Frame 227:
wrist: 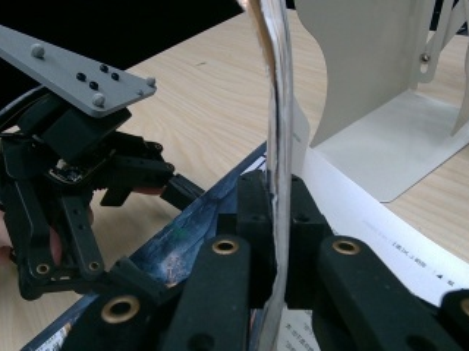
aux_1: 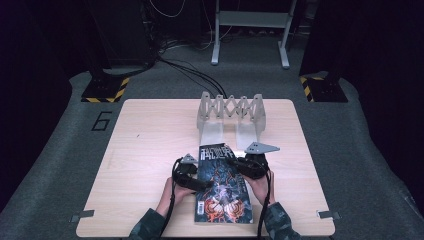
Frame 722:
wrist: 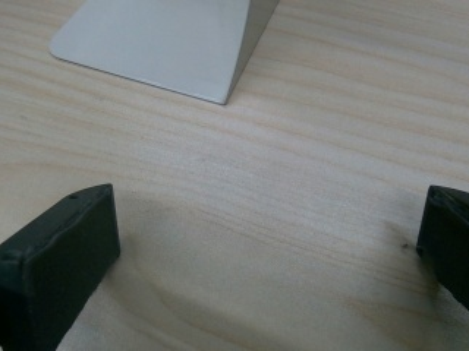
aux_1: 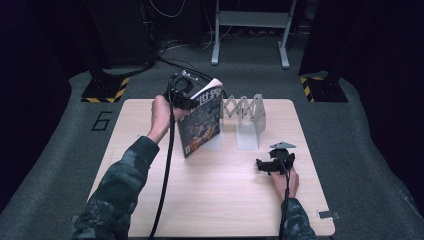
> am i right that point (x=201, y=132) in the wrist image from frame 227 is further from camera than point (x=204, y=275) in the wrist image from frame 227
yes
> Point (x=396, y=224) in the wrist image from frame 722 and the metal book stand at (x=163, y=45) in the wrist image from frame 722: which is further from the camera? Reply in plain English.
It would be the metal book stand at (x=163, y=45) in the wrist image from frame 722.
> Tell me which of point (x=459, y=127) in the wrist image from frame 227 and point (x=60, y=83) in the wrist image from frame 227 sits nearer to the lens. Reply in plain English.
That would be point (x=60, y=83) in the wrist image from frame 227.
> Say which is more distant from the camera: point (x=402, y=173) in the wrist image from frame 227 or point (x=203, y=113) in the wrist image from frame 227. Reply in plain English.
Point (x=203, y=113) in the wrist image from frame 227 is farther.
